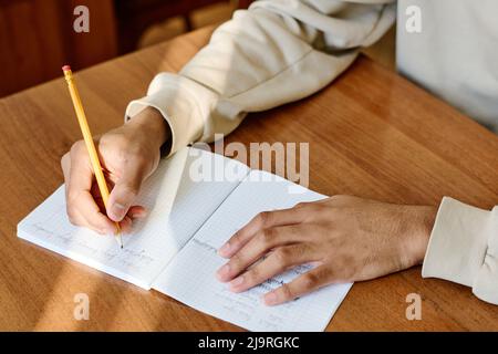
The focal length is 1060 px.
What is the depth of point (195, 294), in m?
0.930
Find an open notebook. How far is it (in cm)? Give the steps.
Position in the image: (190, 241)
Edge pixels: (38, 208), (350, 284)
Span in the image = sqrt((350 - 38)**2 + (284 - 208)**2) = 321 px
Real span ~ 29.7 cm
Distance from the camera = focal length * real span / span in the image = 1060 * 29.7 / 321 = 98.1 cm
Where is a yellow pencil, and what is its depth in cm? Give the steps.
Position in the image: (89, 143)
Edge pixels: (64, 65), (122, 247)
Span in the image = sqrt((122 - 64)**2 + (247 - 65)**2) = 191 px
Real span ~ 17.6 cm
Distance from the camera = focal length * real span / span in the image = 1060 * 17.6 / 191 = 97.7 cm
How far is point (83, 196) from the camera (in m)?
0.989
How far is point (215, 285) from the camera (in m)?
0.938
